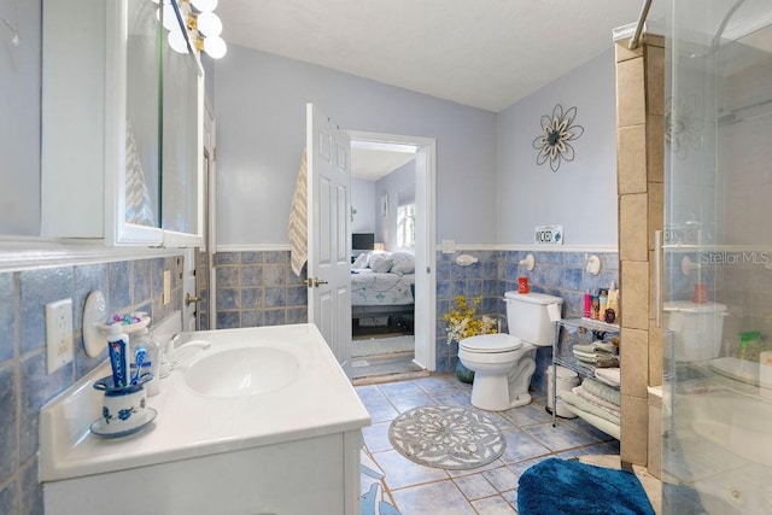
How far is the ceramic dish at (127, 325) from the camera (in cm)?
74.9
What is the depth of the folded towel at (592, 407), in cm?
207.9
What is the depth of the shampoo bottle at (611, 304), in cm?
210.4
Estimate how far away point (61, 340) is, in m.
0.596
